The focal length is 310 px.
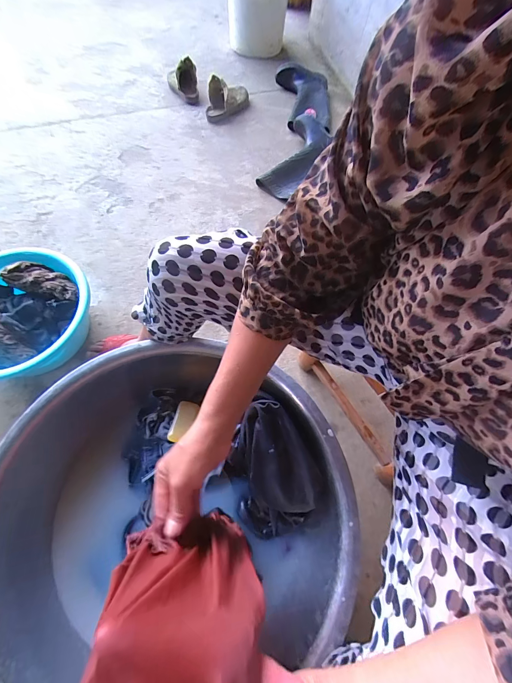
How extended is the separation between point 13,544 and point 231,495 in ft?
1.299

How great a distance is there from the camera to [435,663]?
0.225 metres

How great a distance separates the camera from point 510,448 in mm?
216

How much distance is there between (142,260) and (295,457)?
0.764 metres

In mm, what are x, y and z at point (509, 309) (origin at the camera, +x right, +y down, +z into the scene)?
(150, -19, 181)

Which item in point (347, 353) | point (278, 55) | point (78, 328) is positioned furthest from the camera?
point (278, 55)

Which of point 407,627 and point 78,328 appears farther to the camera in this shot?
point 78,328

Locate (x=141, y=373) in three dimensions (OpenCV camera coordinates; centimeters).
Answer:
(-25.6, 7.1, 68.0)

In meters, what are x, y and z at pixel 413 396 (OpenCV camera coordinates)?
(0.138, 0.048, 0.268)

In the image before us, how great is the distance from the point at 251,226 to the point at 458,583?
1.030 meters

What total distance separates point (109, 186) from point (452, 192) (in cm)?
125.3

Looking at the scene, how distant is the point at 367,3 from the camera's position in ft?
4.197

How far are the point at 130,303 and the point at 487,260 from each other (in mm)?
900

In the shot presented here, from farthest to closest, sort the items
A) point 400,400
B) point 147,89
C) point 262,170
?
1. point 147,89
2. point 262,170
3. point 400,400

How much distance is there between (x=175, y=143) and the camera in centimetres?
125.3

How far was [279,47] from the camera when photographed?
1.740m

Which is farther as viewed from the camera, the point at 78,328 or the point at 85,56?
the point at 85,56

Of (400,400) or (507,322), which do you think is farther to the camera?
(400,400)

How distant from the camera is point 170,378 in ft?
2.353

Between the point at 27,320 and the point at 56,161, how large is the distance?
79.2 centimetres

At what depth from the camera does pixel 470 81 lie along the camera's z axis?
5.52 inches

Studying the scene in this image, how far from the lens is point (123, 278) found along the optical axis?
948 millimetres

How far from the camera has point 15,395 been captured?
2.587ft
